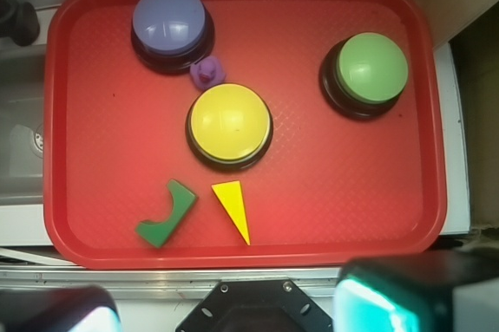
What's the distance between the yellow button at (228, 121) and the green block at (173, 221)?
10.4 centimetres
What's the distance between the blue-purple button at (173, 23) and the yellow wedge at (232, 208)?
18.2 centimetres
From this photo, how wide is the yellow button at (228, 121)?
7.9 centimetres
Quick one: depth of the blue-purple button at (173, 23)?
26.1 centimetres
